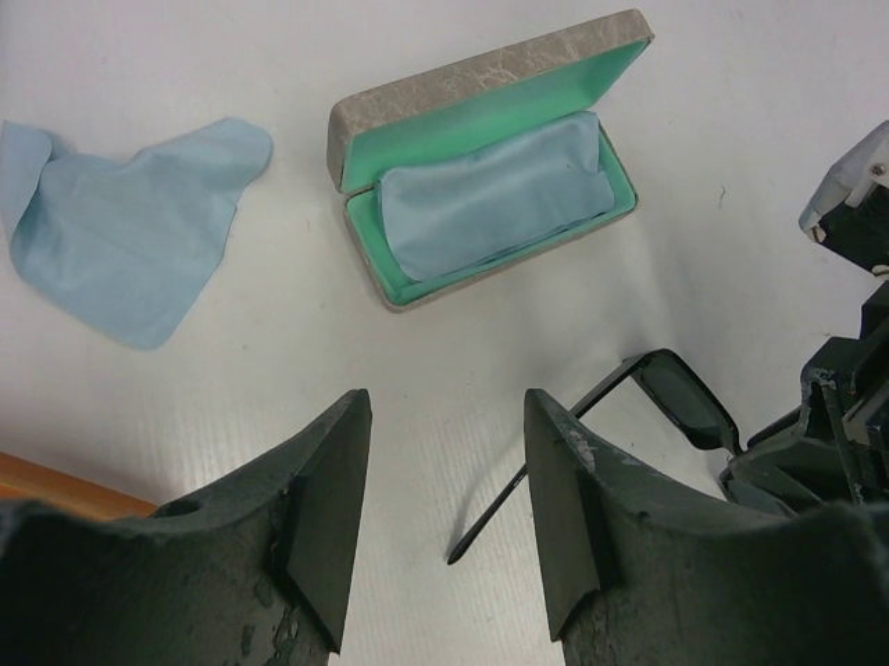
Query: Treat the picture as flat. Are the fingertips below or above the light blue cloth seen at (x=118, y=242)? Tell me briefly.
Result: In the picture, the fingertips are below the light blue cloth seen at (x=118, y=242).
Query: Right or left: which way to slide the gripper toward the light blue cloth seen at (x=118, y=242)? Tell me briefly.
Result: Left, no doubt.
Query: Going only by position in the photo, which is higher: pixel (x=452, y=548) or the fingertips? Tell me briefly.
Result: In the photo, the fingertips appear higher than pixel (x=452, y=548).
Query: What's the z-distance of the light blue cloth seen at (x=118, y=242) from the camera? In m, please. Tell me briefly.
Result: It's roughly 0.254 m from the lens.
